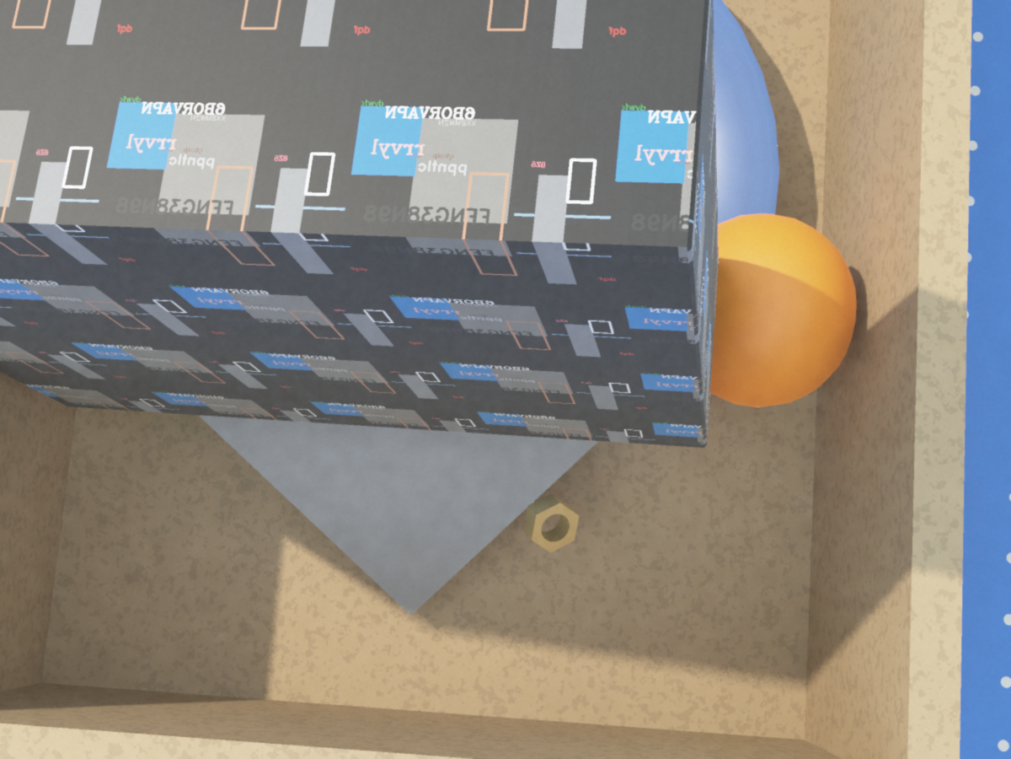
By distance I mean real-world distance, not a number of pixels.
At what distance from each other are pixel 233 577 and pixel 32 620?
0.069 m

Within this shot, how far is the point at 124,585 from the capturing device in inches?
18.32

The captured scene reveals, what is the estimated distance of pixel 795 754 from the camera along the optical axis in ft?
1.345

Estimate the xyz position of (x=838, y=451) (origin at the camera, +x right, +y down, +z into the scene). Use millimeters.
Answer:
(113, 25, 439)

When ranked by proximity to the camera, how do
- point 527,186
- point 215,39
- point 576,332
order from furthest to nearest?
point 576,332
point 215,39
point 527,186

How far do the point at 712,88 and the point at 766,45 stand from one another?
0.231 meters

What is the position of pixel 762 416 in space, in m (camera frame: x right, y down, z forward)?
(0.095, 0.014, 0.476)

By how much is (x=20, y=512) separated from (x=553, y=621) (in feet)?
0.614

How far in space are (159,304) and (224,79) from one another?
0.217 ft

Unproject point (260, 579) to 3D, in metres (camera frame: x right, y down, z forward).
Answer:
(-0.088, 0.072, 0.466)

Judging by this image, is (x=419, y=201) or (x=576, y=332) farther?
(x=576, y=332)

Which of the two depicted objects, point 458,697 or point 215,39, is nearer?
point 215,39

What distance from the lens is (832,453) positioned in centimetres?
44.7

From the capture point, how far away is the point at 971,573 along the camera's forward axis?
47.0 centimetres

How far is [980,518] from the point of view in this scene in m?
0.473

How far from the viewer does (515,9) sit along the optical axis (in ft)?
0.826

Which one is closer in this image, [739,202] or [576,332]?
[576,332]

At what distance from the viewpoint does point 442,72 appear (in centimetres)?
25.1

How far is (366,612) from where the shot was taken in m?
0.464

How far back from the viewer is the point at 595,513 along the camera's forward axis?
18.51 inches

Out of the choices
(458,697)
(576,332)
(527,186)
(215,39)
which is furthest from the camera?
(458,697)

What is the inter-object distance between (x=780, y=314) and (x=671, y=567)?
0.117 m

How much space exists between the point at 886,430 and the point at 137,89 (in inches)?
9.32
